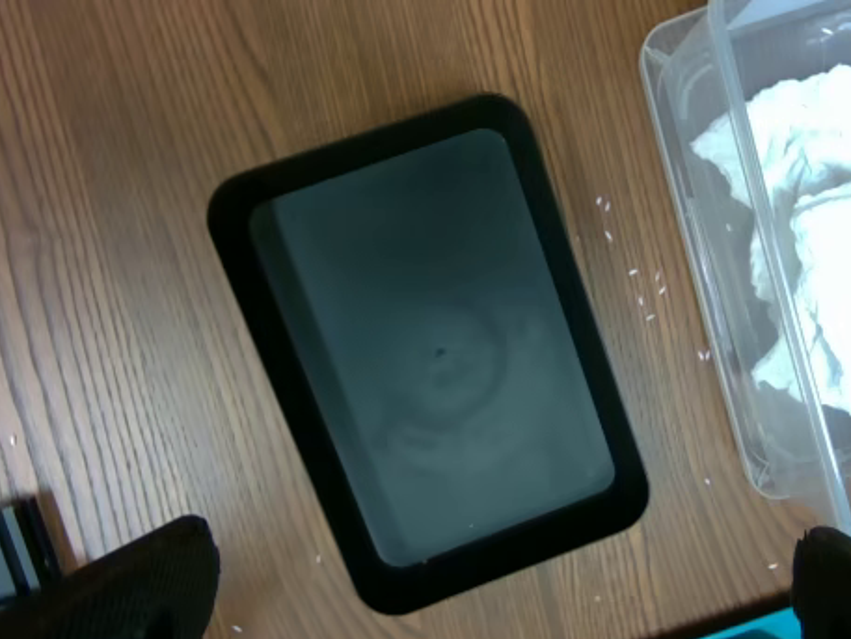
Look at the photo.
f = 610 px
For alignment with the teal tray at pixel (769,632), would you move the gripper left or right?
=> Right
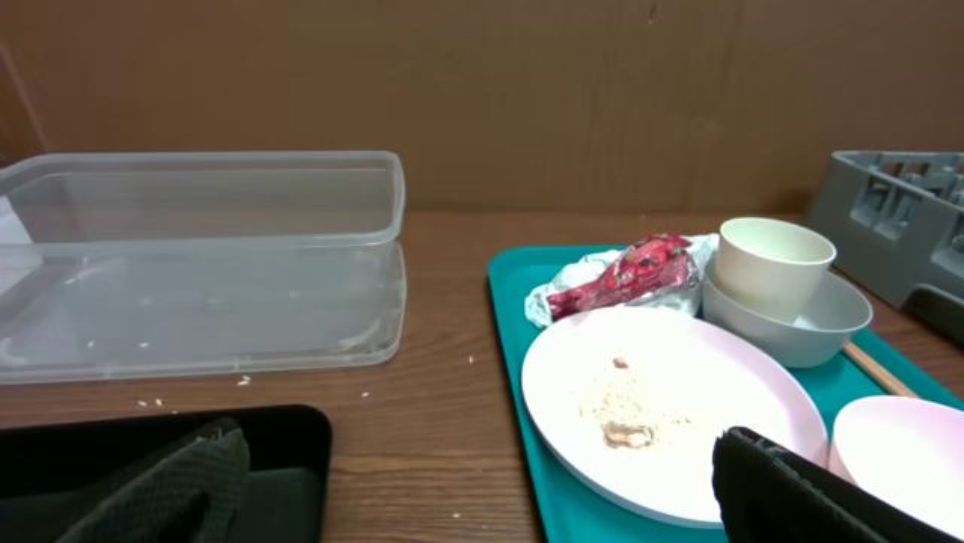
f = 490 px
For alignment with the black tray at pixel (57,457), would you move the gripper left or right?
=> Left
